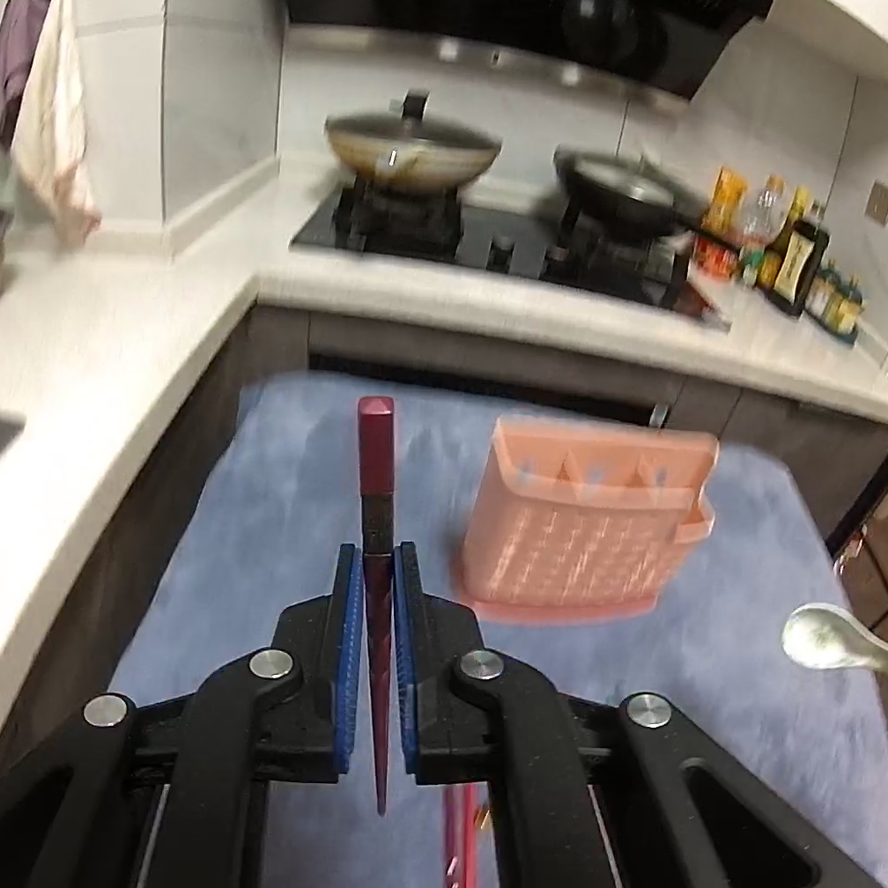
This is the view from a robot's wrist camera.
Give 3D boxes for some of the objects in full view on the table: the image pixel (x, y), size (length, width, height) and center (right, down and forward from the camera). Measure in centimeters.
pink plastic utensil holder: [568, 522]; [19.7, 7.6, 14.5]; [11.3, 6.8, 40.3] cm

